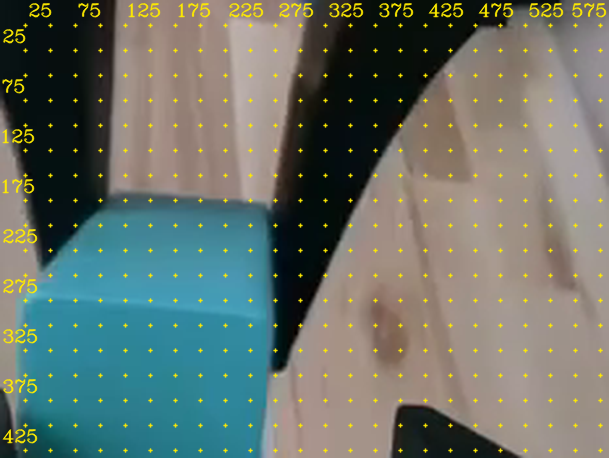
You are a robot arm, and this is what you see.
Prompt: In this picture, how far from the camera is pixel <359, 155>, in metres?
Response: Approx. 0.146 m.

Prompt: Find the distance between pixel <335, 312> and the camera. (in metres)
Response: Approx. 0.385 m.

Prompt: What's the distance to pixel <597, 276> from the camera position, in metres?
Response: Approx. 0.457 m.

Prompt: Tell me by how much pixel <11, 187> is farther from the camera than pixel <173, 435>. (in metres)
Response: Approx. 0.266 m.

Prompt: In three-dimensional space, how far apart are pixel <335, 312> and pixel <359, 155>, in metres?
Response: Approx. 0.244 m.

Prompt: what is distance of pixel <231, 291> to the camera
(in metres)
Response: Approx. 0.104 m.

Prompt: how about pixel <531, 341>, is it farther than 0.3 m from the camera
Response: Yes.

